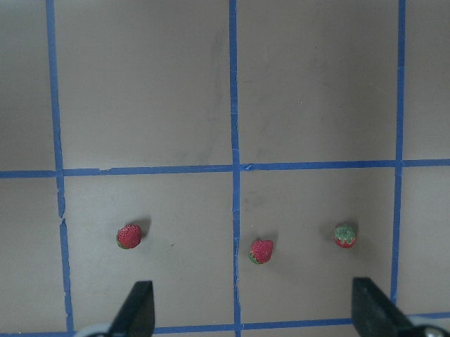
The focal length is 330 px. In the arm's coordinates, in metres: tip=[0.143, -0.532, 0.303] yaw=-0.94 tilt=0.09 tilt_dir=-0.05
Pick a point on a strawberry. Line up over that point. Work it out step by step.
Strawberry: pixel (260, 254)
Going straight down, the gripper lands at: (225, 202)
Offset right in the picture ≈ 0.045 m
Offset up in the picture ≈ -0.069 m
Picture right, in the arm's axes = (cos(yaw), sin(yaw)) = (cos(-0.94), sin(-0.94)) = (0.590, -0.808)
Picture up, in the arm's axes = (-sin(yaw), cos(yaw)) = (0.808, 0.590)
Move = offset right × picture right + offset up × picture up = 0.045 × (0.590, -0.808) + (-0.069) × (0.808, 0.590) = (-0.029, -0.077) m
Target = tip + move = (0.143, -0.532) + (-0.029, -0.077) = (0.114, -0.609) m
Distance to move = √((-0.029)² + (-0.077)²) = 0.082 m
Lined up already (within 0.02 m)? 0.082 ≥ 0.02, so no
